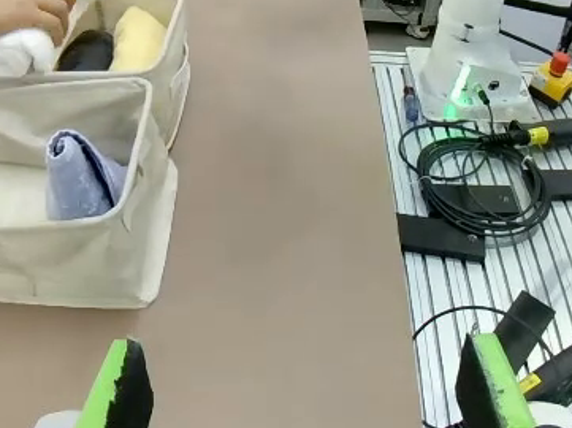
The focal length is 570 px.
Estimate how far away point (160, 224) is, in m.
0.629
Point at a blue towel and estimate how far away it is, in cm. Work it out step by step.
Pixel: (86, 179)
Edges: (86, 138), (86, 216)
Apparent size = 216 − 138 = 78 px
Real size ≈ 6.8 cm
Distance from the camera = focal length × real size / apparent size = 570 × 6.8 / 78 = 49.7 cm
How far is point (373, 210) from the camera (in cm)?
68.0
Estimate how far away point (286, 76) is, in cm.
85.5
